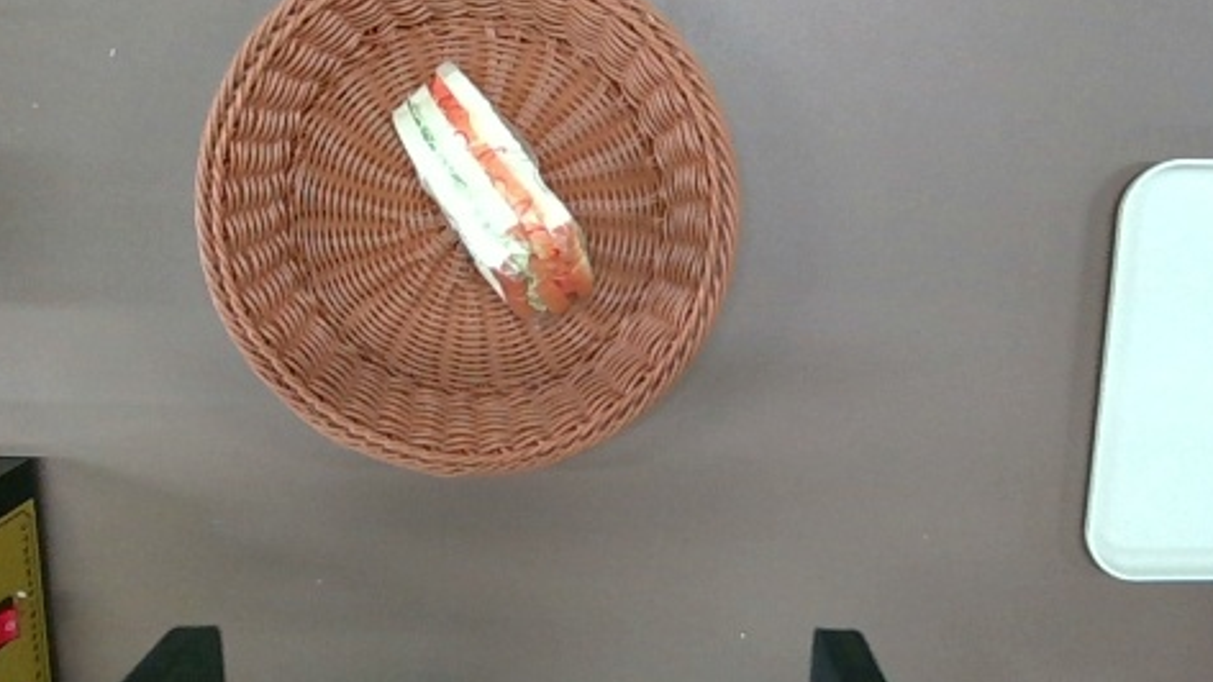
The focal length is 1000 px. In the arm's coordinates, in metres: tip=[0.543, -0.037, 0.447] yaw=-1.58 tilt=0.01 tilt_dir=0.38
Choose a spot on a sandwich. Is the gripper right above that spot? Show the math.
Sandwich: pixel (491, 188)
Where the gripper would land: (578, 301)
Gap right in the image: about -0.040 m
Gap up in the image: about 0.070 m
Image right, in the arm's axes = (cos(yaw), sin(yaw)) = (cos(-1.58), sin(-1.58)) = (-0.009, -1.000)
Image up, in the arm's axes = (-sin(yaw), cos(yaw)) = (1.000, -0.009)
Move = gap right * image right + gap up * image up = -0.040 * (-0.009, -1.000) + 0.070 * (1.000, -0.009) = (0.070, 0.039) m
New position = tip + move = (0.543, -0.037) + (0.070, 0.039) = (0.613, 0.002) m
Length of the move = sqrt(0.070^2 + 0.039^2) = 0.080 m
Lined up (within 0.02 m)? 0.080 >= 0.02, so no
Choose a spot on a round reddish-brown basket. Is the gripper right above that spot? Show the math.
Round reddish-brown basket: pixel (296, 355)
Where the gripper would land: (578, 301)
Gap right in the image: about -0.162 m
Gap up in the image: about -0.024 m
Image right, in the arm's axes = (cos(yaw), sin(yaw)) = (cos(-1.58), sin(-1.58)) = (-0.009, -1.000)
Image up, in the arm's axes = (-sin(yaw), cos(yaw)) = (1.000, -0.009)
Move = gap right * image right + gap up * image up = -0.162 * (-0.009, -1.000) + (-0.024) * (1.000, -0.009) = (-0.023, 0.162) m
New position = tip + move = (0.543, -0.037) + (-0.023, 0.162) = (0.520, 0.125) m
Length of the move = sqrt((-0.023)^2 + 0.162^2) = 0.164 m
Lined up (within 0.02 m)? 0.164 >= 0.02, so no
